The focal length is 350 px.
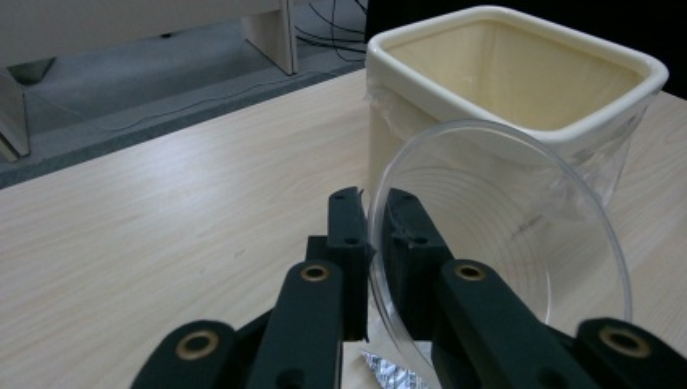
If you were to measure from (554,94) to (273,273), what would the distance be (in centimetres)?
28.3

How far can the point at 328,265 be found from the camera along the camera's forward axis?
0.251 feet

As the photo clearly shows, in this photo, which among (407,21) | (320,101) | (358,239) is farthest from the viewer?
(407,21)

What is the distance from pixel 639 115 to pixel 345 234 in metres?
0.246

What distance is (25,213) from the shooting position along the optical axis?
0.330 meters

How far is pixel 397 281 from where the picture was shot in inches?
3.38

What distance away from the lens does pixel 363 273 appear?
0.267 ft

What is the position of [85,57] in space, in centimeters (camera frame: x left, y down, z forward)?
(143.2, -76.1, 193.1)

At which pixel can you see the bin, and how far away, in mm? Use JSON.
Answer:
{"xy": [519, 73], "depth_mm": 318}

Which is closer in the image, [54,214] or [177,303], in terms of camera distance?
[177,303]

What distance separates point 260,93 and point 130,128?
58.7 centimetres

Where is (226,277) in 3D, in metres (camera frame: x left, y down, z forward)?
(0.096, 0.068, 0.287)

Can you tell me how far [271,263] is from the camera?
0.298 meters

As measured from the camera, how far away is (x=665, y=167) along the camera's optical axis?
1.287 feet

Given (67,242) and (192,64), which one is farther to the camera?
(192,64)

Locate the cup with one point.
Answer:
(501, 235)

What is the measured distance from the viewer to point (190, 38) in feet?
6.977

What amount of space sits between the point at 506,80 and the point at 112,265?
0.388 meters

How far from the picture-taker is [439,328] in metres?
0.076
